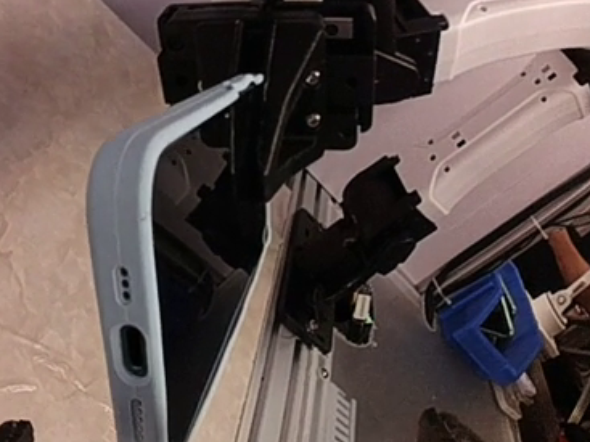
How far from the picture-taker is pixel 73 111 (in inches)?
17.66

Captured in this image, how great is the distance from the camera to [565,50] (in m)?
0.453

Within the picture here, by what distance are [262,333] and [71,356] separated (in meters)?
0.203

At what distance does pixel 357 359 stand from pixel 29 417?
38.0 cm

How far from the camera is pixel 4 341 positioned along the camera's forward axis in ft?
0.921

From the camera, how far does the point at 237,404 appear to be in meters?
0.409

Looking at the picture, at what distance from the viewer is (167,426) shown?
0.107m

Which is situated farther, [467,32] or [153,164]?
[467,32]

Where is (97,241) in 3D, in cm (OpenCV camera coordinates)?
(-3.3, 0.4, 9.0)

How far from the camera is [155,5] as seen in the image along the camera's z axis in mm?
674

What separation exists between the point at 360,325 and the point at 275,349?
0.554 feet

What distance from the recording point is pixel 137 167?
89 millimetres

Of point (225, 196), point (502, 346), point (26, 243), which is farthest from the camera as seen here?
point (502, 346)

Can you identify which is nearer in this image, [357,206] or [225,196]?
[225,196]

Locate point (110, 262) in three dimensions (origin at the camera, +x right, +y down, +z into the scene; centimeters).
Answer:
(-3.1, 0.7, 9.1)

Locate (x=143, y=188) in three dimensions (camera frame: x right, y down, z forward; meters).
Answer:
(-0.024, -0.005, 0.089)

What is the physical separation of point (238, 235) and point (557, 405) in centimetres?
402.6

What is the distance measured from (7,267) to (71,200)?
91 millimetres

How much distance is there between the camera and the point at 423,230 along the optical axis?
53.3 cm

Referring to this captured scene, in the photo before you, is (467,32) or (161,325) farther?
(467,32)

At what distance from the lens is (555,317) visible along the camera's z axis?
1.320 m

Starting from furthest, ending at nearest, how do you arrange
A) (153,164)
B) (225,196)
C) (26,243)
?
(26,243) > (225,196) > (153,164)
